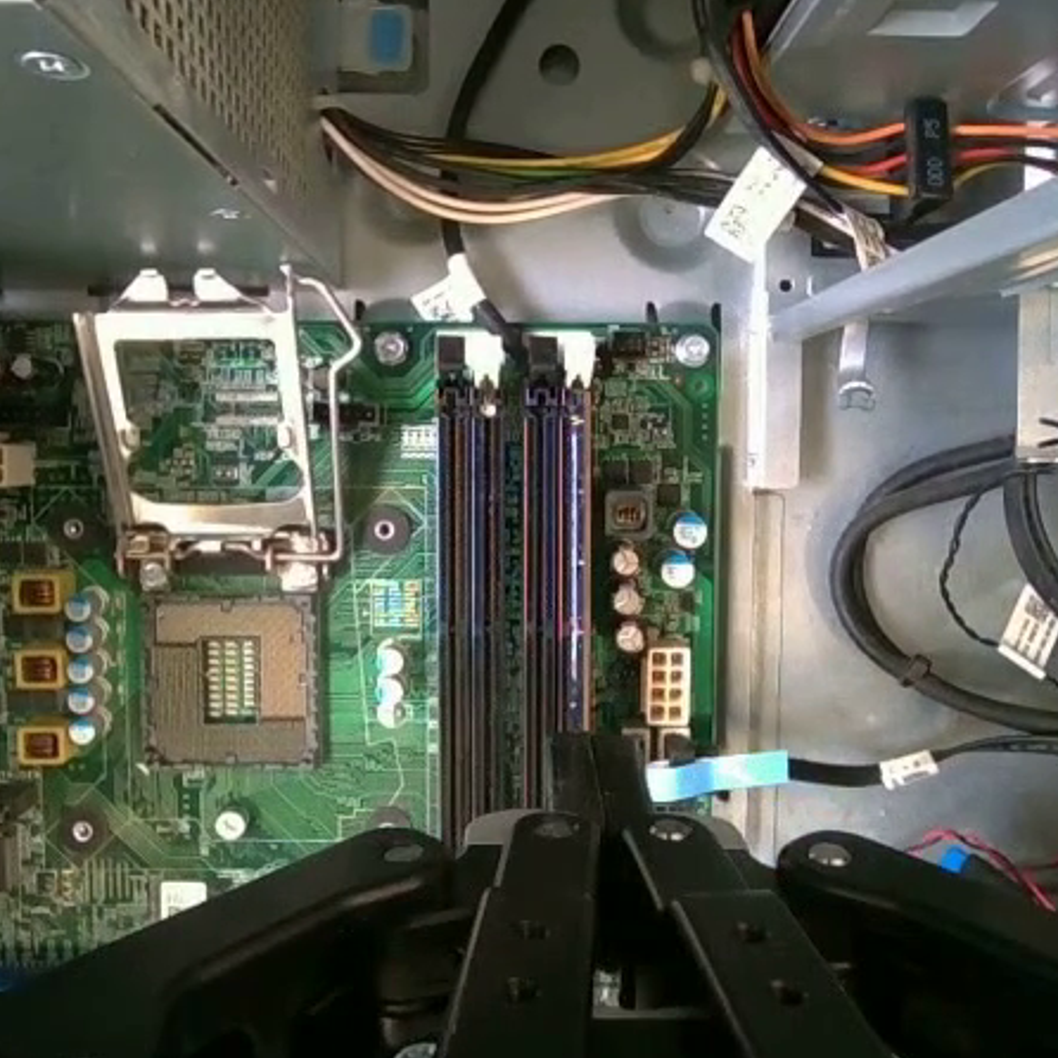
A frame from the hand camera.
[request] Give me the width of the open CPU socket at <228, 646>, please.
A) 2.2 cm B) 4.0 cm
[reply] B) 4.0 cm
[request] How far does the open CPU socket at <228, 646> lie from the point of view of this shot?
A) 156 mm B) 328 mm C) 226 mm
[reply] C) 226 mm
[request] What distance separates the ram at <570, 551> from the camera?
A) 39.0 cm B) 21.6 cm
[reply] B) 21.6 cm
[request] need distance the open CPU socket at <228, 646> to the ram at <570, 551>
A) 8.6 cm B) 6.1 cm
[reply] A) 8.6 cm
